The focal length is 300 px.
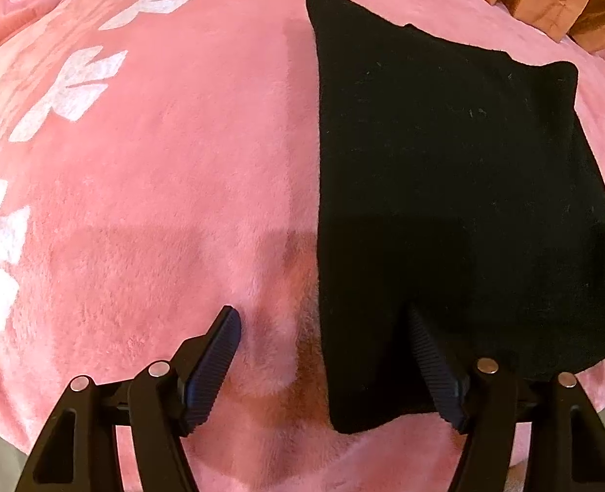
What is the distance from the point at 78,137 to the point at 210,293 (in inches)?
5.46

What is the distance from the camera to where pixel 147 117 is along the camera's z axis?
15.0 cm

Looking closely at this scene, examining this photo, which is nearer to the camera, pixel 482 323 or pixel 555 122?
pixel 482 323

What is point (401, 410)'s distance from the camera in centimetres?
10.7

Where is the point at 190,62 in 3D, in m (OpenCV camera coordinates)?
(-0.080, -0.127, 0.169)

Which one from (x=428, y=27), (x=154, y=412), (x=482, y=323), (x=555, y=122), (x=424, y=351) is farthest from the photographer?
(x=428, y=27)

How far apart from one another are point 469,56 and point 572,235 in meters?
0.143

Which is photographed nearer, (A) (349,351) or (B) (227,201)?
(A) (349,351)

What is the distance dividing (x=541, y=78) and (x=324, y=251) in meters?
0.228

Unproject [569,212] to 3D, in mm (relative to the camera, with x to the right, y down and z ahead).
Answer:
(168, -18, 130)

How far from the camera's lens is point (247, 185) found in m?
0.139

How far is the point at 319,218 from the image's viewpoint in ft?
0.424

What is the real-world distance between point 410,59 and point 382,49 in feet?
0.059

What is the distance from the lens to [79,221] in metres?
0.125

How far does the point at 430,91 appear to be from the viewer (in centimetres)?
13.6

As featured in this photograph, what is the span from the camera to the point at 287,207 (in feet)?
0.448

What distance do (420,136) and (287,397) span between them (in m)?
0.133

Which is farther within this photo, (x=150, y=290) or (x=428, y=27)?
(x=428, y=27)

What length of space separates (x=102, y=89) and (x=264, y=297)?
0.617 ft

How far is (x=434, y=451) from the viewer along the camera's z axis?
0.102m

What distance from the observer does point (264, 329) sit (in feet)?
0.387

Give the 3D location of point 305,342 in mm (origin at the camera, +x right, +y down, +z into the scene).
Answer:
(1, 39, 117)

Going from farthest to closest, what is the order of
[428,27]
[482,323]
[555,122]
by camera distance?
[428,27] > [555,122] > [482,323]
